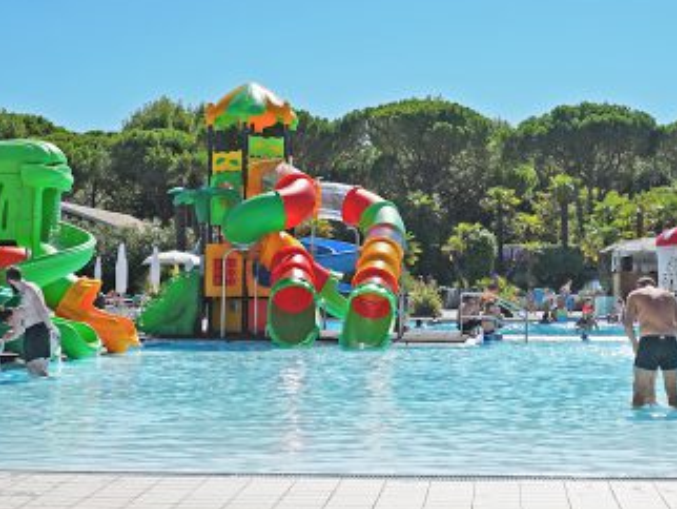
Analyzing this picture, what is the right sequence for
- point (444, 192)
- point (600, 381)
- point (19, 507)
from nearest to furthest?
point (19, 507) < point (600, 381) < point (444, 192)

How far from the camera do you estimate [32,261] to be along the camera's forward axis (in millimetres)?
18515

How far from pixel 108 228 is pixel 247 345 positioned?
75.2 feet

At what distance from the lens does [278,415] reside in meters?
12.7

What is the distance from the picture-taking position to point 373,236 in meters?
23.8

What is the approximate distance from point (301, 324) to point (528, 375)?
5629 millimetres

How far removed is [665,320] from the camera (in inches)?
505

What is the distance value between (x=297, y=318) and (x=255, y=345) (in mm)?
1341

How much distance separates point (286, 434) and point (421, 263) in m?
42.3

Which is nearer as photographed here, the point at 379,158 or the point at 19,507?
the point at 19,507

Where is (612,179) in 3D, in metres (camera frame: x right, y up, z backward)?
(13.30, 3.63, -63.23)

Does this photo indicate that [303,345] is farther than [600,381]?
Yes

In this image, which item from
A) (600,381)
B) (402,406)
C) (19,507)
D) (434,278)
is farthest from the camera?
(434,278)

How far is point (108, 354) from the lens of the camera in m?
21.1

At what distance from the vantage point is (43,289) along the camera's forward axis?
19.4m

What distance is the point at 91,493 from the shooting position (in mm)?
7513

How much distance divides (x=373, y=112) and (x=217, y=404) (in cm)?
4923

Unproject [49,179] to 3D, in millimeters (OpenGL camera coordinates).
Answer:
(-4307, 1110, -19207)

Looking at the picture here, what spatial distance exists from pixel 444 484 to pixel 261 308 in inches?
677

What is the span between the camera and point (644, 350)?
42.5ft

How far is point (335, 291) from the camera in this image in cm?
2495

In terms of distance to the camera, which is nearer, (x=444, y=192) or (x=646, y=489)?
(x=646, y=489)

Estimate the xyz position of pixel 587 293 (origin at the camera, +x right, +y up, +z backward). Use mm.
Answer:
(7321, -1134, -38496)
